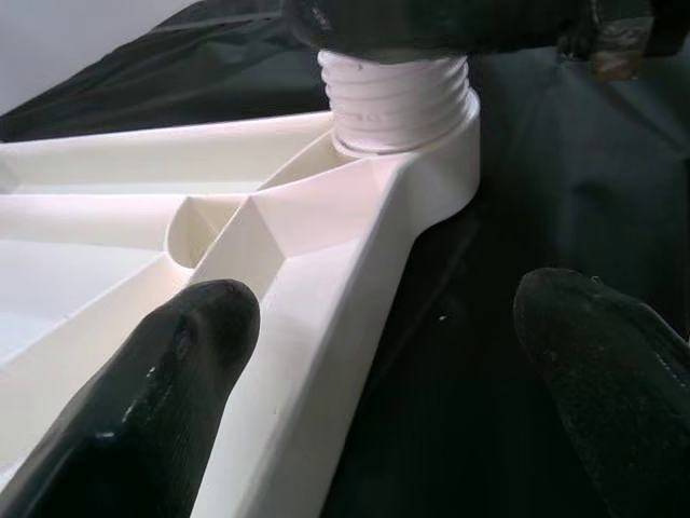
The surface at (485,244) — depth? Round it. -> Roughly 0.17 metres.
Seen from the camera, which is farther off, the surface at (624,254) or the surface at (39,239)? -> The surface at (39,239) is the farther one.
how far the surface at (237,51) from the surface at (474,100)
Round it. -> Around 0.31 metres.
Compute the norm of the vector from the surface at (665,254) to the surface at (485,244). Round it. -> approx 0.06 metres
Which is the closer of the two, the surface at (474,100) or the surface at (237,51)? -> Pretty sure it's the surface at (474,100).
